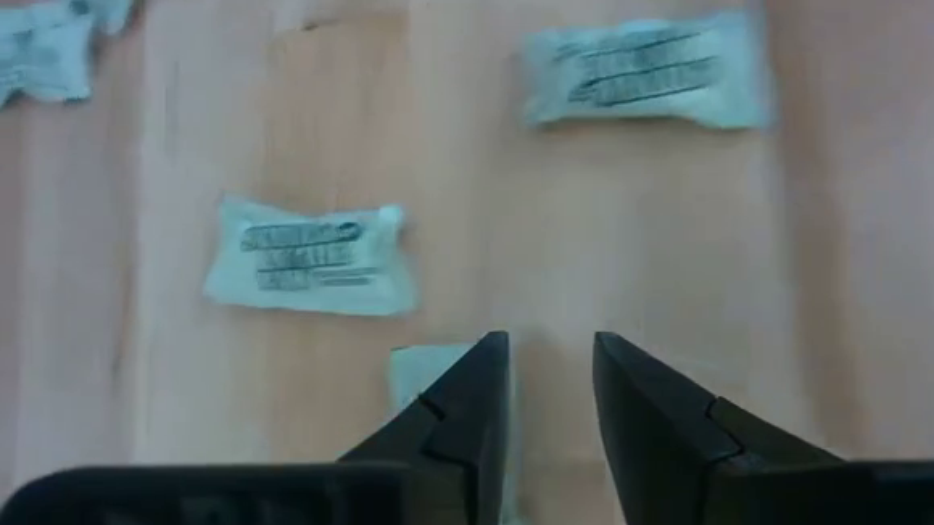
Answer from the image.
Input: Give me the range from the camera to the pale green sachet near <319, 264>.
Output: Around 13 centimetres.
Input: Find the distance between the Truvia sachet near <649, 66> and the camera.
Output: Around 12 centimetres.
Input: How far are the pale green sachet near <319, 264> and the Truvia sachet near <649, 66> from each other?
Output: Around 9 centimetres.
